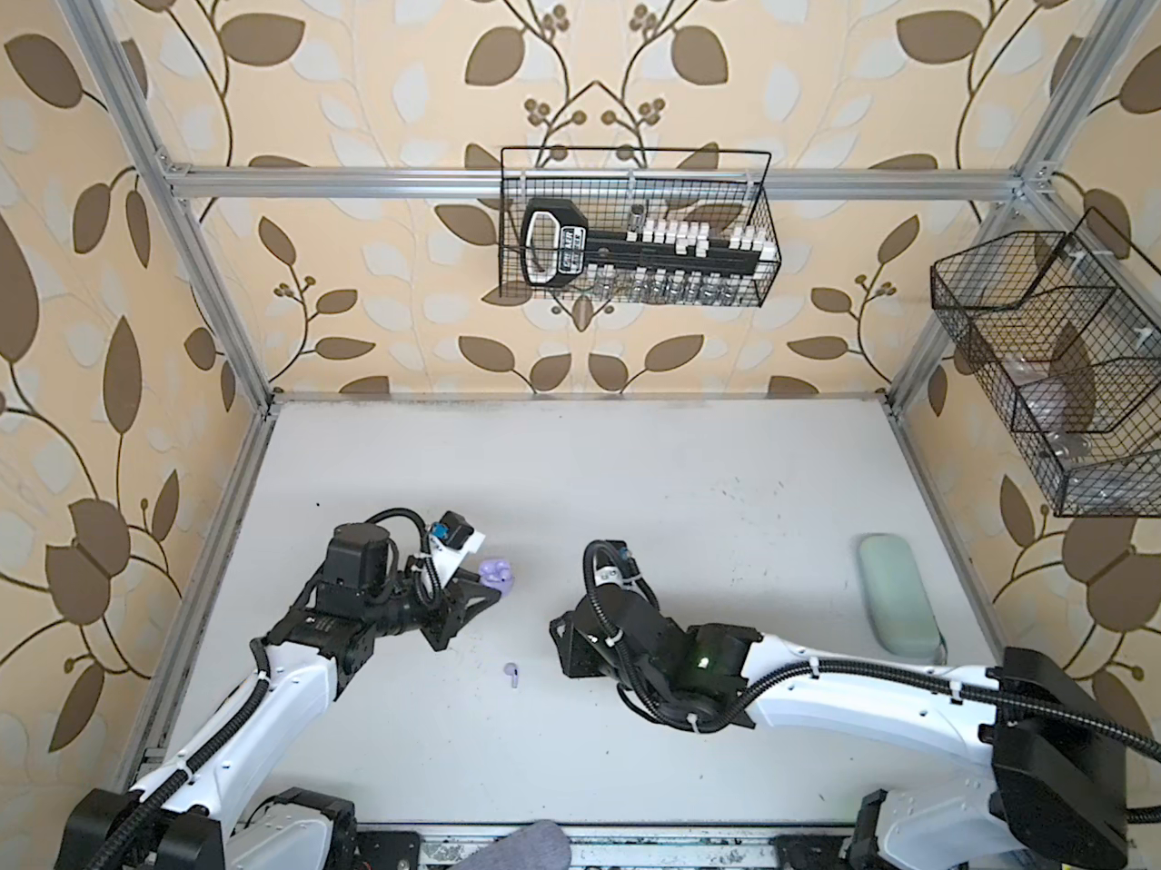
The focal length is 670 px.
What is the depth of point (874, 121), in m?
0.88
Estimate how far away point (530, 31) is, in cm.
80.8
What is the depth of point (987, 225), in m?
0.98
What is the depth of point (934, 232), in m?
1.00
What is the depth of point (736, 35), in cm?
79.9
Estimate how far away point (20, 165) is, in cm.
69.6
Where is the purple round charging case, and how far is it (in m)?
(496, 572), 0.820 m
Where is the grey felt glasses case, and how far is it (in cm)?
(530, 860), 72.9 cm
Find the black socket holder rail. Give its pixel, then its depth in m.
(683, 261), 0.840 m
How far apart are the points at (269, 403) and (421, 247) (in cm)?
45.8
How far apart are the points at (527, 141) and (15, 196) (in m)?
0.59
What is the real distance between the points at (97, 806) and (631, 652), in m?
0.40
